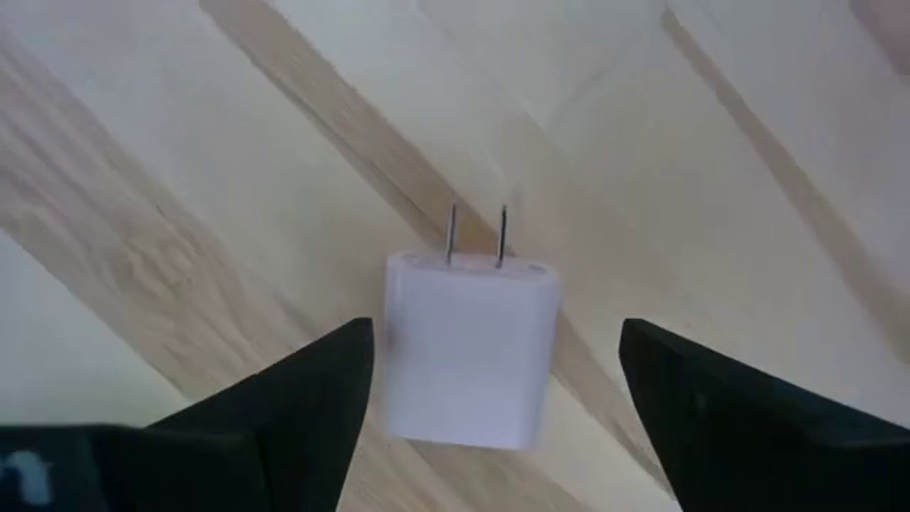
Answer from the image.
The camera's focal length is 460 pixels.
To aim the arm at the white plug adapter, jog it 0.3 in to the left and 0.2 in down.
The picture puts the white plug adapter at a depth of 4.6 in.
